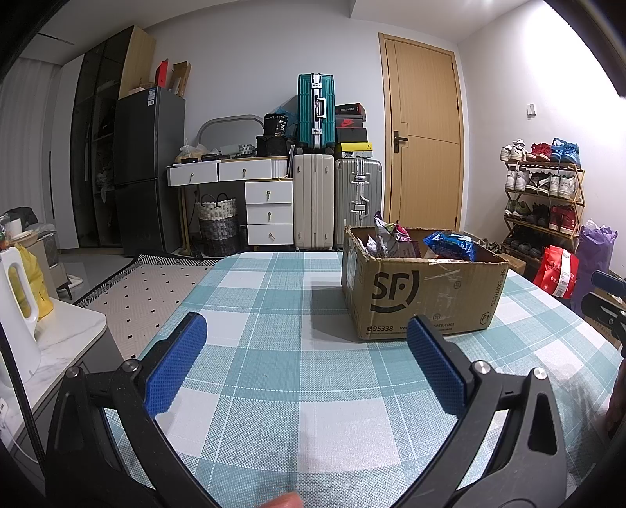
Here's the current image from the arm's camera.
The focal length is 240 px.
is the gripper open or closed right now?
the gripper is open, with its two blue-padded jaws spread apart.
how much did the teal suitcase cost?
i can't tell the suitcase's price from a photo.
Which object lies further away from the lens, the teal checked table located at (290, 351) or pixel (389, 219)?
pixel (389, 219)
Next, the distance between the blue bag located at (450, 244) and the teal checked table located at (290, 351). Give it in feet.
1
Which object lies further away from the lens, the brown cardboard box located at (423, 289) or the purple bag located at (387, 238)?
purple bag
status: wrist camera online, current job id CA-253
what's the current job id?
it's CA-253
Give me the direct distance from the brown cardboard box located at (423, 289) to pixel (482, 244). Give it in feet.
7
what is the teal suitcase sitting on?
it's sitting on top of the light-coloured suitcase.
